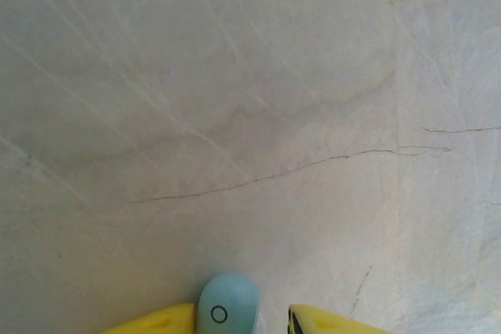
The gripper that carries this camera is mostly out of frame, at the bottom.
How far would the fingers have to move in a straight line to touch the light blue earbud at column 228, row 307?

0.009 m

